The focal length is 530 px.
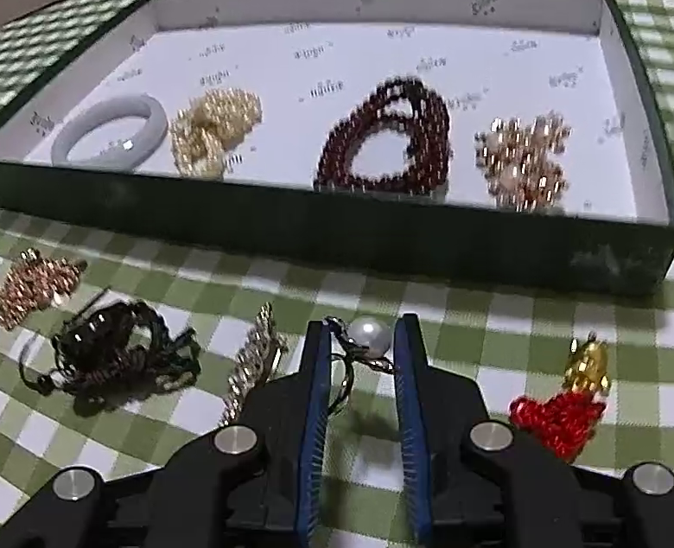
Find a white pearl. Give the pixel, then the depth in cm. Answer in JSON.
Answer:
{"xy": [367, 337], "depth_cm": 12.5}

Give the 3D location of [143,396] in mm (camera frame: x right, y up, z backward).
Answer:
(-63, -41, -163)

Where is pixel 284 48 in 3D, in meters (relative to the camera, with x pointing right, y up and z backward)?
(-0.034, 0.138, -0.306)

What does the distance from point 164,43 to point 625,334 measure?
13.67 inches

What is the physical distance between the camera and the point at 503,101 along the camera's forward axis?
0.782 feet

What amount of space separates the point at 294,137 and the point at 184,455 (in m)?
0.191

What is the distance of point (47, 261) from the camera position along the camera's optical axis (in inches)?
8.18

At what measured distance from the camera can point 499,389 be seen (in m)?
0.149

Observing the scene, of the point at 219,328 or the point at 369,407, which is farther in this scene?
the point at 219,328

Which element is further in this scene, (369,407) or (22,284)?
(22,284)

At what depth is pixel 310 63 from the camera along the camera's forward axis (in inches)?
11.37

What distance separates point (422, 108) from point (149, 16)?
25.7 cm

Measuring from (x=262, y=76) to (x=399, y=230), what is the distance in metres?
0.169

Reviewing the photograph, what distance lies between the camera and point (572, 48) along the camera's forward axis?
265 mm

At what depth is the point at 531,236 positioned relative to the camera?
0.150 metres

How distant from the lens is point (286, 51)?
0.997ft

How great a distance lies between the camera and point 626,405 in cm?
13.6

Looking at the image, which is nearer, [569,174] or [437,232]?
[437,232]

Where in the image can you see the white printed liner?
(652,212)
